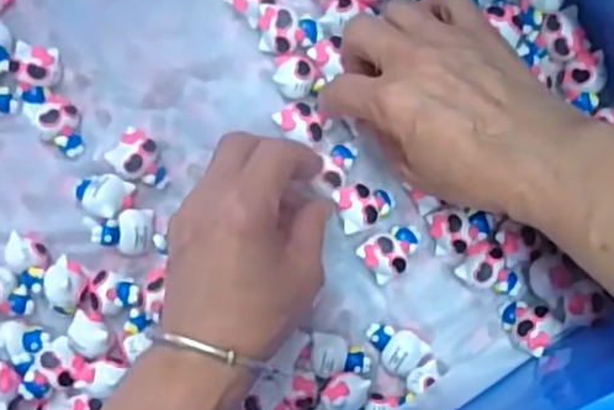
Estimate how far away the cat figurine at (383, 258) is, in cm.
42.9
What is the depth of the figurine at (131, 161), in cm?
43.4
